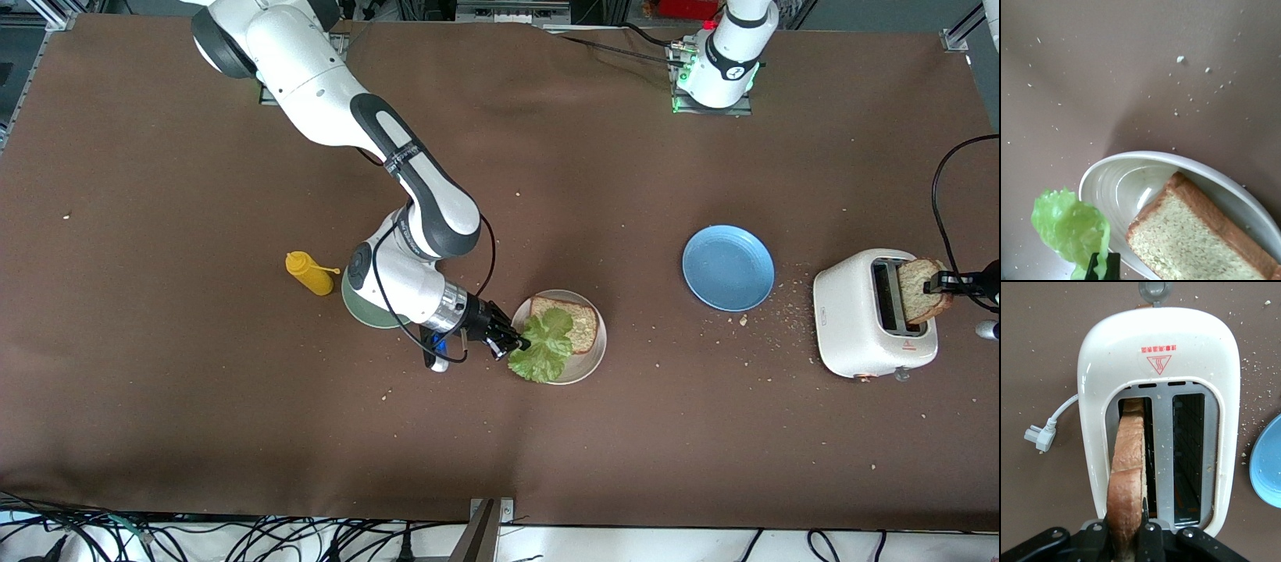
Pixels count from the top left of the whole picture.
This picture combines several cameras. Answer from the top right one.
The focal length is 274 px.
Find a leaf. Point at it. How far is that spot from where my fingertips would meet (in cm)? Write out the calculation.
Where the fingertips would meet: at (1107, 269), depth ~ 16.4 cm
Leaf: at (1071, 227), depth ~ 16.5 cm
Ahead = object depth - fingertip depth = 16.5 - 16.4 = 0.1 cm
Right of the fingertips ~ -2.2 cm
Down from the fingertips ~ -2.5 cm
Distance = sqrt(ahead**2 + right**2 + down**2) = sqrt(0.1**2 + (-2.2)**2 + (-2.5)**2) = 3.3 cm
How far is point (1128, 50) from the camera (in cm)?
17.9
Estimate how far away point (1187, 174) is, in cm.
21.0
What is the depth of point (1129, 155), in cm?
20.6
